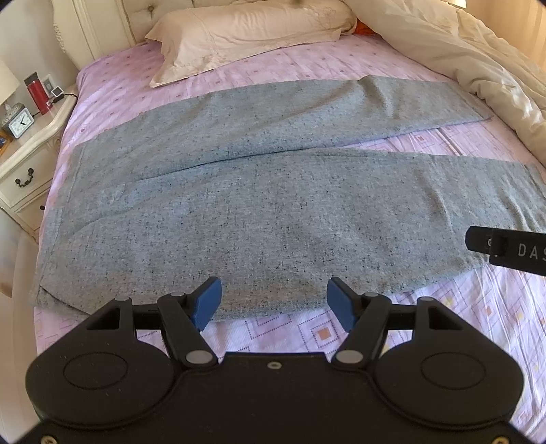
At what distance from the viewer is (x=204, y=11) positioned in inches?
21.07

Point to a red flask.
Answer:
(38, 94)

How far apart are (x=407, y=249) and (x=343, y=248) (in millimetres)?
66

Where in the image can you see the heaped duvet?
(478, 61)

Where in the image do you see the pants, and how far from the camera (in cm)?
[273, 205], 26.3 cm

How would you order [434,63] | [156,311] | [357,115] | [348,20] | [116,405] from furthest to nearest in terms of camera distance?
[348,20], [434,63], [357,115], [156,311], [116,405]

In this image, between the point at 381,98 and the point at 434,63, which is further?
the point at 434,63

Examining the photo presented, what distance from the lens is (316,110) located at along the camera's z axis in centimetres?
33.3

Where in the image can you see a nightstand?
[31, 150]

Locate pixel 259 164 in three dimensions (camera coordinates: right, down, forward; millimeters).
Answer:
(-20, -68, 293)

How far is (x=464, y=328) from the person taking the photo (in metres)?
0.063

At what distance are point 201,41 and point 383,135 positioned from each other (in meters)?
0.486

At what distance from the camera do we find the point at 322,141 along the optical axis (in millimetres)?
299

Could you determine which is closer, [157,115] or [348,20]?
[157,115]

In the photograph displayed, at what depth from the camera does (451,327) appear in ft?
0.225

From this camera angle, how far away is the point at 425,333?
64 mm

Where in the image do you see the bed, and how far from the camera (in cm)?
[130, 79], 55.6 cm

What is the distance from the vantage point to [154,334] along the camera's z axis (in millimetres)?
194

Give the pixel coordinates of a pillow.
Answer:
[239, 34]

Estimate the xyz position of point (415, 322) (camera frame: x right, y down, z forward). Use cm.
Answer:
(4.8, 3.4, 7.3)

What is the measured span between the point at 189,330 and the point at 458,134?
1.508 ft

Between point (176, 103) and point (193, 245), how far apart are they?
10.81 inches

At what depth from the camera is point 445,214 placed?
0.785 feet
